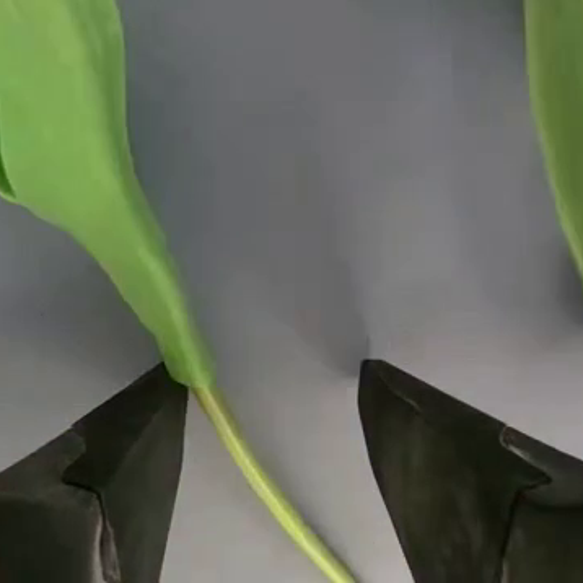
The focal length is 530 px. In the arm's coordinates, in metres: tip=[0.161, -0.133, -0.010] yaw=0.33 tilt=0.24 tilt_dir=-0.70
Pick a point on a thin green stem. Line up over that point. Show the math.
Thin green stem: pixel (249, 469)
Spot straight below the gripper: (264, 366)
Gap right in the image ≈ -0.003 m
Gap up in the image ≈ -0.028 m
Image right, in the arm's axes = (cos(yaw), sin(yaw)) = (cos(0.33), sin(0.33)) = (0.946, 0.324)
Image up, in the arm's axes = (-sin(yaw), cos(yaw)) = (-0.324, 0.946)
Move = gap right × image right + gap up × image up = -0.003 × (0.946, 0.324) + (-0.028) × (-0.324, 0.946) = (0.006, -0.027) m
New position = tip + move = (0.161, -0.133) + (0.006, -0.027) = (0.167, -0.160) m
Distance to move = √(0.006² + (-0.027)²) = 0.028 m
Lined up to begin with (within 0.02 m)? 0.028 ≥ 0.02, so no
